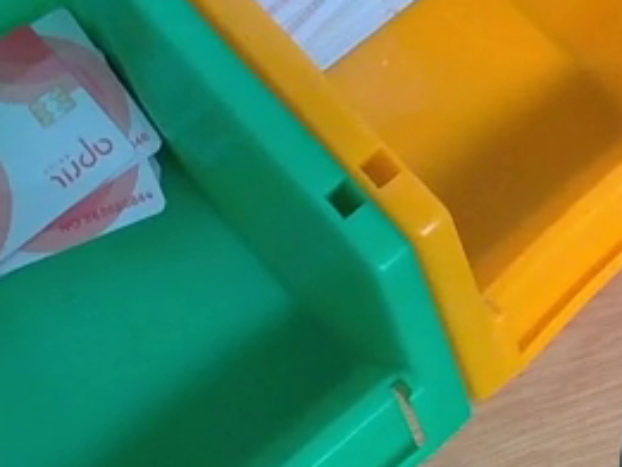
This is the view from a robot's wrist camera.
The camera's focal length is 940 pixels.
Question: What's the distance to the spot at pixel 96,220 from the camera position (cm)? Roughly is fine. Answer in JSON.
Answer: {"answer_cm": 25}

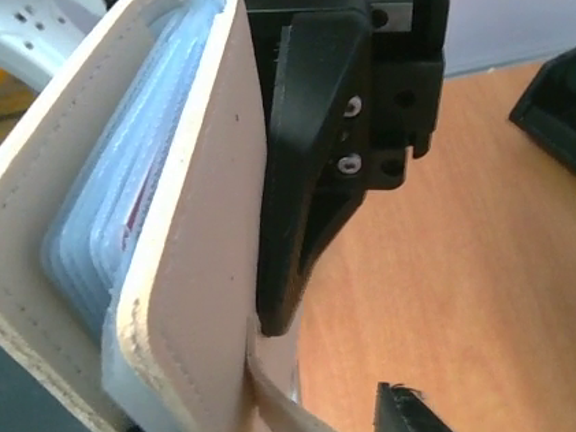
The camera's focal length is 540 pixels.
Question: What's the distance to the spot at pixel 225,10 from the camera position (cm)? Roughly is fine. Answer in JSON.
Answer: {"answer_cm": 9}

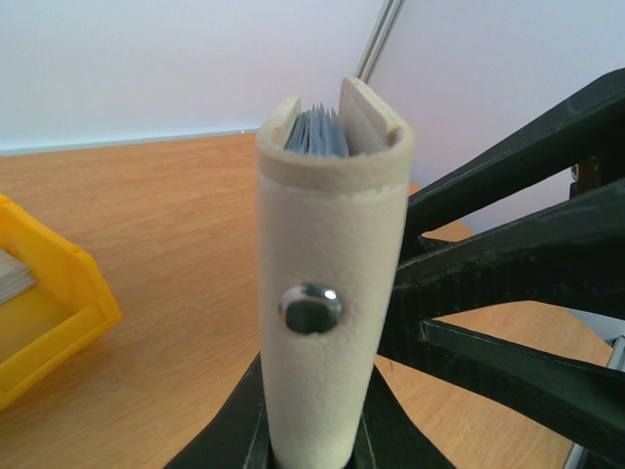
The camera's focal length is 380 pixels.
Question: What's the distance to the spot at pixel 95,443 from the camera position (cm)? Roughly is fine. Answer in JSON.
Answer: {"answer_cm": 31}

